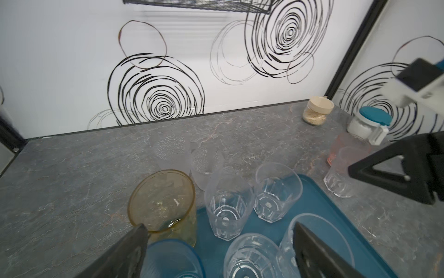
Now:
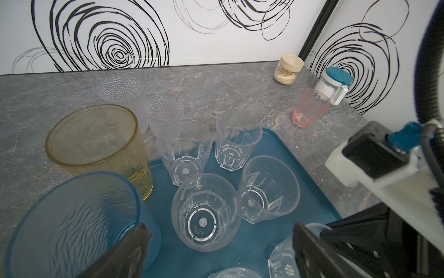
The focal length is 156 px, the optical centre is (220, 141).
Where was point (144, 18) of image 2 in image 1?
[186, 80]
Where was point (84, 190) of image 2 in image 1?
[156, 254]
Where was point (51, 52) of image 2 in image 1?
[116, 112]
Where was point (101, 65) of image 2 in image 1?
[150, 118]
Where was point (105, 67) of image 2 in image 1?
[152, 119]
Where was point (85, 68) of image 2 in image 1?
[138, 121]
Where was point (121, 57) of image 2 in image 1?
[166, 110]
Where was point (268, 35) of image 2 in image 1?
[293, 79]
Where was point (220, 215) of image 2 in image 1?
[264, 274]
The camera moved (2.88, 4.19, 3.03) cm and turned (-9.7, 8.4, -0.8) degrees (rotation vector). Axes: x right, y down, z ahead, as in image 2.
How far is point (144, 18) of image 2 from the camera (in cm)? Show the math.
Same point in image 1: (186, 80)
Lens distortion: small, but non-square pixels can throw off triangulation
Depth ≈ 44.5 cm
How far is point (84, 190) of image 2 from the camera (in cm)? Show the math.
Same point in image 1: (156, 254)
Lens distortion: small, but non-square pixels can throw off triangulation
Depth ≈ 14.3 cm
